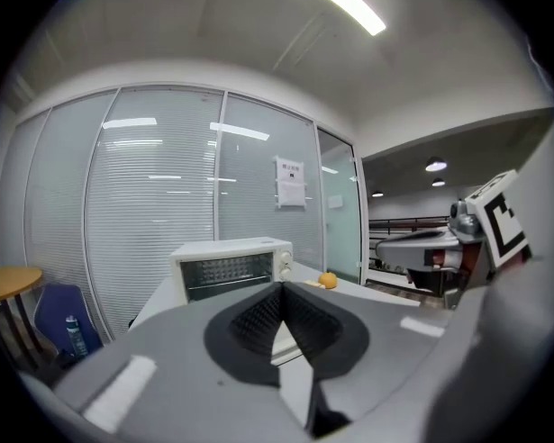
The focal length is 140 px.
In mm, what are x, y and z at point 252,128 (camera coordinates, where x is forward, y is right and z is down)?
(1069, -220, -849)

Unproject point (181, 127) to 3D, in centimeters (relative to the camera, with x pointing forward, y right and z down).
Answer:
(78.4, -74.2, -72.9)

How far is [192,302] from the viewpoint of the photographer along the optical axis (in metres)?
0.37

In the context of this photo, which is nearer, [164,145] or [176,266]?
[176,266]

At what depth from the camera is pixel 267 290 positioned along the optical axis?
0.310ft

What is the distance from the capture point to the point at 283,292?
0.338 ft

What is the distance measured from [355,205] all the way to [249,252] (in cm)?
200.2

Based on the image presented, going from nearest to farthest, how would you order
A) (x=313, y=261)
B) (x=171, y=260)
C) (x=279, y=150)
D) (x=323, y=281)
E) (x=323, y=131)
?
(x=171, y=260)
(x=323, y=281)
(x=279, y=150)
(x=313, y=261)
(x=323, y=131)

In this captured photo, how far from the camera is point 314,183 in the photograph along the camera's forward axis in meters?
1.39

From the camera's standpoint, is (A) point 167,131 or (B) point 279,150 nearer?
(A) point 167,131

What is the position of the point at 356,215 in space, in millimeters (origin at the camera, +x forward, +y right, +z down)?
(1916, 1222, -85)

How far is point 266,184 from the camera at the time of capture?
3.699 feet

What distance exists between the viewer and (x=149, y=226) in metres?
0.71

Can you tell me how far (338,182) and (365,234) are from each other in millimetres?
888

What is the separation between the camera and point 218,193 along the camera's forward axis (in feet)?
3.09

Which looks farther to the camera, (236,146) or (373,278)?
(373,278)

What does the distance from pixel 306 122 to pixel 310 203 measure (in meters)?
0.99

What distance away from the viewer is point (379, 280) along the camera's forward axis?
1.66 m

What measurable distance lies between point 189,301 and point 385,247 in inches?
21.26

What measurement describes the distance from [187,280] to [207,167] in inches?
31.87

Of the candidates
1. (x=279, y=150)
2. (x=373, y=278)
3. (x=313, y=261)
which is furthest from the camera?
(x=373, y=278)

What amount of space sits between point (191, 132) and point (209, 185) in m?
0.46

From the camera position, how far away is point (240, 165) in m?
1.02
